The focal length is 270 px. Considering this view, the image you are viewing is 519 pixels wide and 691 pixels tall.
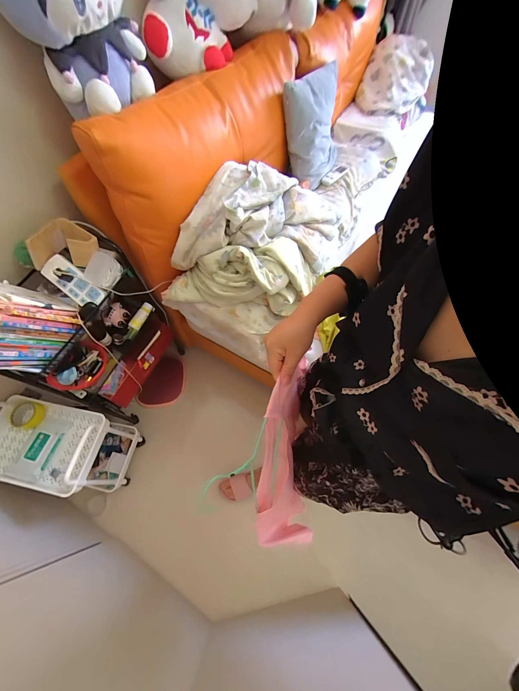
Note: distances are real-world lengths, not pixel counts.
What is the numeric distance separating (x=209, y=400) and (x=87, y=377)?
831 mm

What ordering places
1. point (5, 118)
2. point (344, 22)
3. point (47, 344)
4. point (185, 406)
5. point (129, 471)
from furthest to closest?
point (185, 406) → point (129, 471) → point (344, 22) → point (5, 118) → point (47, 344)

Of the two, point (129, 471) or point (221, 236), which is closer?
point (221, 236)

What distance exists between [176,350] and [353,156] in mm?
1264

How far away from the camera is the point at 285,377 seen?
0.427 meters

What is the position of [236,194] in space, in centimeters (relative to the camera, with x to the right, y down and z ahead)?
(-6.7, -43.9, 78.8)

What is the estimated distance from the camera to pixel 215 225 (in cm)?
76.6

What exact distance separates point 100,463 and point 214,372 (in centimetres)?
73.0

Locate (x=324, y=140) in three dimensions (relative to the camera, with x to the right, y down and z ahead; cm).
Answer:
(24.7, -77.6, 103.0)

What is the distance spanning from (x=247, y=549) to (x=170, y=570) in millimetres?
374

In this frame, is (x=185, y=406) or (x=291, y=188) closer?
(x=291, y=188)

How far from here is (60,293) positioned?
2.808ft

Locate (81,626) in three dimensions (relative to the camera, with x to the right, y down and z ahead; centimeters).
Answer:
(-42.3, 66.8, 64.5)

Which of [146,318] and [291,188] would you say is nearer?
[291,188]

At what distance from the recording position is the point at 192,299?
911 mm

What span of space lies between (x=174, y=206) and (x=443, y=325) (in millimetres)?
810

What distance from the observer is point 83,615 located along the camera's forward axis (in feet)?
2.252

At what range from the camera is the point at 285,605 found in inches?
38.79

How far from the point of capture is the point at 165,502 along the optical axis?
138.0 cm

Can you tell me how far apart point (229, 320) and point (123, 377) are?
0.474 m

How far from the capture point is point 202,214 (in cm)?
80.6

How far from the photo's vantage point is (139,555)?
1.150 m

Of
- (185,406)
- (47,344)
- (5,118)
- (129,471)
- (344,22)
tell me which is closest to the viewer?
(47,344)
